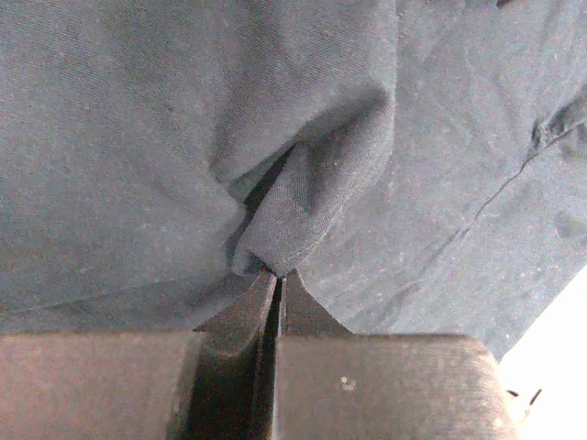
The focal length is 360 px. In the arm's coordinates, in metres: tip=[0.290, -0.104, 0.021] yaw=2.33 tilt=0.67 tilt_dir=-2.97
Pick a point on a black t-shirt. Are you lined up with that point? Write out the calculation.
Black t-shirt: pixel (303, 197)
Where the gripper would land, going straight down: (276, 257)
Gap right in the picture ≈ 0.001 m
Gap up in the picture ≈ 0.033 m
Picture right, in the arm's axes = (cos(yaw), sin(yaw)) = (cos(2.33), sin(2.33)) = (-0.688, 0.725)
Picture up, in the arm's axes = (-sin(yaw), cos(yaw)) = (-0.725, -0.688)
Move = gap right × picture right + gap up × picture up = 0.001 × (-0.688, 0.725) + 0.033 × (-0.725, -0.688) = (-0.025, -0.022) m
New position = tip + move = (0.290, -0.104) + (-0.025, -0.022) = (0.265, -0.126) m
Distance to move = √((-0.025)² + (-0.022)²) = 0.033 m
Lined up (within 0.02 m)? 0.033 ≥ 0.02, so no
